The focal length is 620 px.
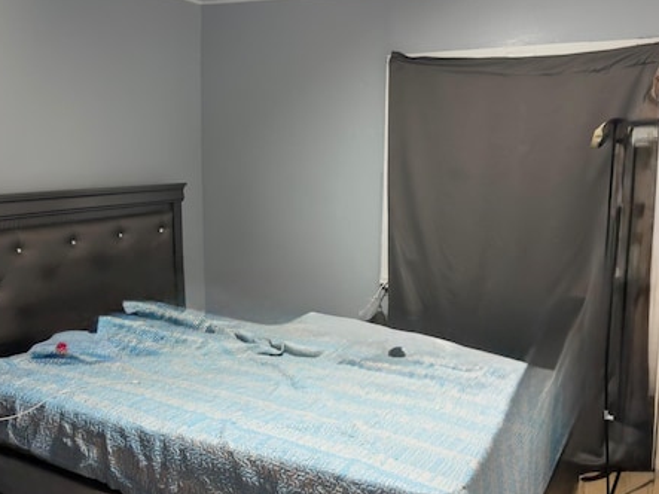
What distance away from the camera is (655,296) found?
242 centimetres

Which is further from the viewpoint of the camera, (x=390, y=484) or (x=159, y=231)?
(x=159, y=231)

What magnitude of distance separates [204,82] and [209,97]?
0.26 feet

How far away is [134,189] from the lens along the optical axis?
2.74 meters

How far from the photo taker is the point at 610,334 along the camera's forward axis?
2.49 m

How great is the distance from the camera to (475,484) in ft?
4.89

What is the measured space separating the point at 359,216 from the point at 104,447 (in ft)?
5.05

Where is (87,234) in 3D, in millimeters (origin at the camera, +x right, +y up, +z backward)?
(-982, 53, -2521)

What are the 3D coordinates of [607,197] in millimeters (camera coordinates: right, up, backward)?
(1096, 197, -2421)

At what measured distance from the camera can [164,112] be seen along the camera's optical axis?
296 cm

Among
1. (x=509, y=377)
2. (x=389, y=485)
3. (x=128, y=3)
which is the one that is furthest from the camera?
(x=128, y=3)

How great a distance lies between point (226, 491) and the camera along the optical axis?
63.3 inches

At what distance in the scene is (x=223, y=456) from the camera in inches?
63.6

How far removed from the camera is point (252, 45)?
302cm

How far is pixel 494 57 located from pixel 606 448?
1.66 m

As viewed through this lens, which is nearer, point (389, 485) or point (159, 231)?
point (389, 485)

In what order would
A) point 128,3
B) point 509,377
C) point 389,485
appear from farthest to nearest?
point 128,3 > point 509,377 > point 389,485

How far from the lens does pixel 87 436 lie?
180 cm

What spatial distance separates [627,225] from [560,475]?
98 cm

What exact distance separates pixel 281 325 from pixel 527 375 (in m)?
1.09

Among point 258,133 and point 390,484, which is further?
point 258,133

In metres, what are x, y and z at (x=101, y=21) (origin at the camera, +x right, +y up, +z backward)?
(-0.96, 0.95, -2.58)

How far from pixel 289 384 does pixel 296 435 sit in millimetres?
395
